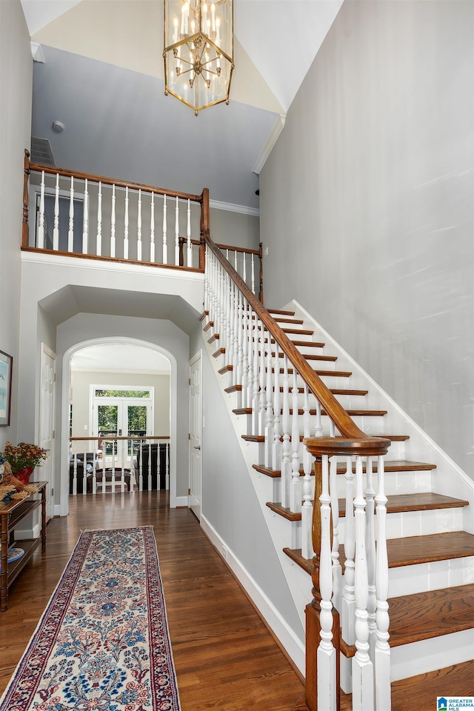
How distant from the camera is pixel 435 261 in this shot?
2715mm

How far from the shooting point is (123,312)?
5418 millimetres

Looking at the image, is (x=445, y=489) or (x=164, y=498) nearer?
(x=445, y=489)

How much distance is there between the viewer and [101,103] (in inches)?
198

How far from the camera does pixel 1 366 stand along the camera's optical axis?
328cm

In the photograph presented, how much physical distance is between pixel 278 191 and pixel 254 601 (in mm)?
4742

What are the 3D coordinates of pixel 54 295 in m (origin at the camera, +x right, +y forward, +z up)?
(-1.88, 4.12, 0.62)

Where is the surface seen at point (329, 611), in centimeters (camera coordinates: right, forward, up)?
(34, 148, -95)

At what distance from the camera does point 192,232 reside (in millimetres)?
6652

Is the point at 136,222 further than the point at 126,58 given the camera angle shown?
Yes

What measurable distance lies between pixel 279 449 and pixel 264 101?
477 centimetres

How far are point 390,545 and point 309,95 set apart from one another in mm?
4711

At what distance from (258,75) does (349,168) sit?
2.53 metres

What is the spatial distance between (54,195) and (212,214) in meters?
2.52

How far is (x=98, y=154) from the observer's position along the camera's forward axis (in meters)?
5.84

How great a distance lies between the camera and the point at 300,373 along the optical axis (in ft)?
6.79

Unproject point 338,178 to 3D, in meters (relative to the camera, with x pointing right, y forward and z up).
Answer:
(1.00, 3.95, 1.75)

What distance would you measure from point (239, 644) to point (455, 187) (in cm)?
304

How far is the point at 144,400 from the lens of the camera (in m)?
13.6

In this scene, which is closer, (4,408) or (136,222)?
(4,408)

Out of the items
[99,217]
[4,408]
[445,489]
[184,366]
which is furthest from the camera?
[184,366]

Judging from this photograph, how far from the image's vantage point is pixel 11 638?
2.32 metres

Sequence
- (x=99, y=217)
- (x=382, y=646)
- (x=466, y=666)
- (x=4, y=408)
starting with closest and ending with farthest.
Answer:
(x=382, y=646) < (x=466, y=666) < (x=4, y=408) < (x=99, y=217)
